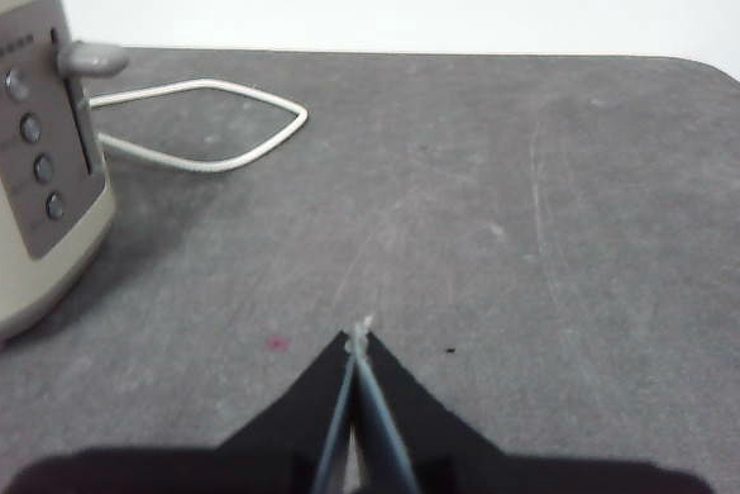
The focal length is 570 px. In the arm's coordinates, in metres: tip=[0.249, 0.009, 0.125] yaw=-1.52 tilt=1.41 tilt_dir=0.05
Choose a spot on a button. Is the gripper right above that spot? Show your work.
Button: pixel (30, 128)
Going straight down, the gripper lands: below the picture
Gap right in the picture ≈ -0.151 m
Gap up in the picture ≈ 0.147 m
Picture right, in the arm's axes = (cos(yaw), sin(yaw)) = (cos(-1.52), sin(-1.52)) = (0.051, -0.999)
Picture up, in the arm's axes = (-sin(yaw), cos(yaw)) = (0.999, 0.051)
Move = gap right * picture right + gap up * picture up = -0.151 * (0.051, -0.999) + 0.147 * (0.999, 0.051) = (0.139, 0.158) m
Target = tip + move = (0.249, 0.009) + (0.139, 0.158) = (0.388, 0.167) m
Distance to move = sqrt(0.139^2 + 0.158^2) = 0.210 m
Lined up (within 0.02 m)? 0.210 >= 0.02, so no
